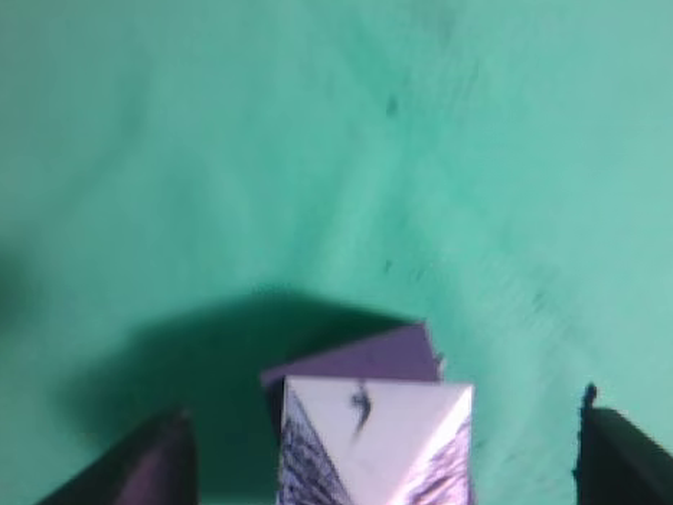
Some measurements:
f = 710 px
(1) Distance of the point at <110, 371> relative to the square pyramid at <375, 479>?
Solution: 146 mm
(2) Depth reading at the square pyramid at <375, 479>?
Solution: 228 mm
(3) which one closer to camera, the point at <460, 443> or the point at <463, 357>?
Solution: the point at <460, 443>
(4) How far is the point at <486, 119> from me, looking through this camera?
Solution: 336 mm
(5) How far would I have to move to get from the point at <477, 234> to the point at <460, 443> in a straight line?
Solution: 126 mm
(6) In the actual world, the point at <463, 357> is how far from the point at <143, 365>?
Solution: 143 mm
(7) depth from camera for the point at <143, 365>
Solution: 321 mm
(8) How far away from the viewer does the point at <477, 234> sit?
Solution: 331 mm
